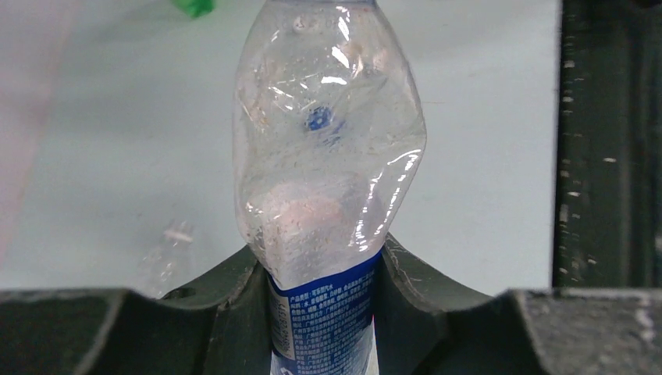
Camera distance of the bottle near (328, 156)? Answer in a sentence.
Measured from the camera, the bottle near (328, 156) is 9.1 cm away.
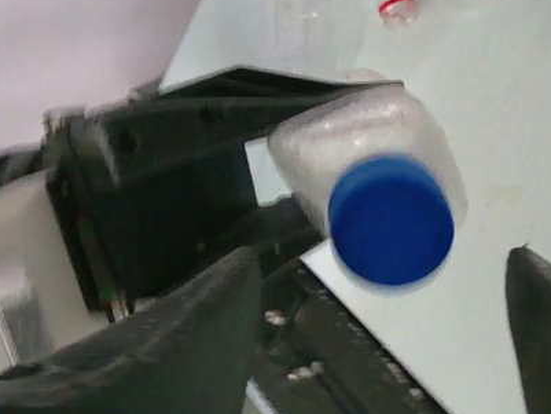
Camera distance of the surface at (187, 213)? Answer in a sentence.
Measured from the camera, the surface at (187, 213) is 23.6 cm away.
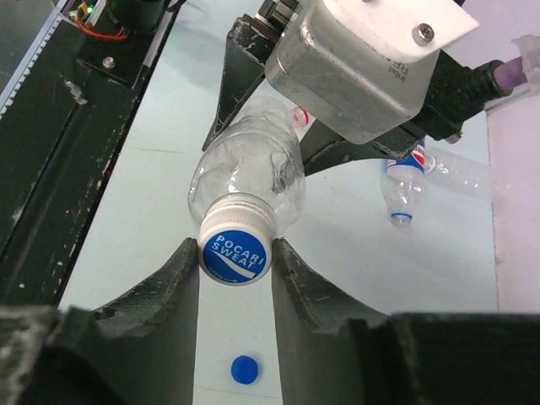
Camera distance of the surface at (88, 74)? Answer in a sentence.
Measured from the camera, the surface at (88, 74) is 41.7 cm away.
